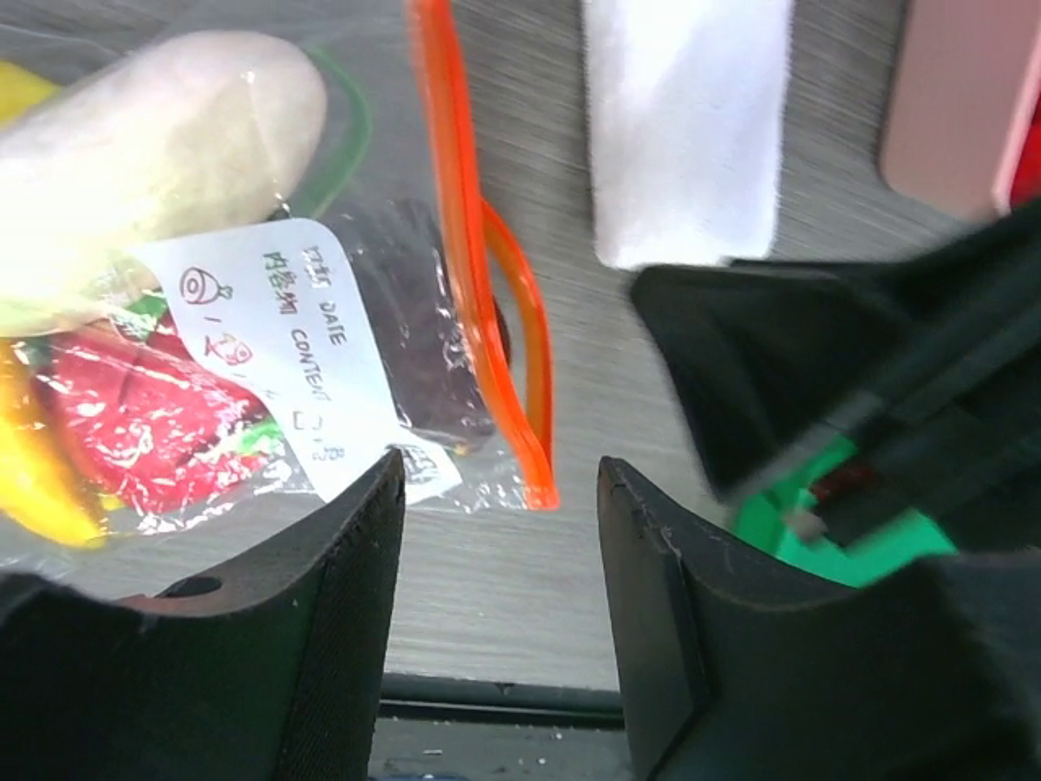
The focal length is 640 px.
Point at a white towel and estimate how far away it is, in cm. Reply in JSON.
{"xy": [688, 74], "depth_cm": 23.9}
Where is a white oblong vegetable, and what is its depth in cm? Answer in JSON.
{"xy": [192, 137], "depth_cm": 17.5}
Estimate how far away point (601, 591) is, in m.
0.42
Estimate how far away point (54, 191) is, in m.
0.17
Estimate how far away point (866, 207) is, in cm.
34.6
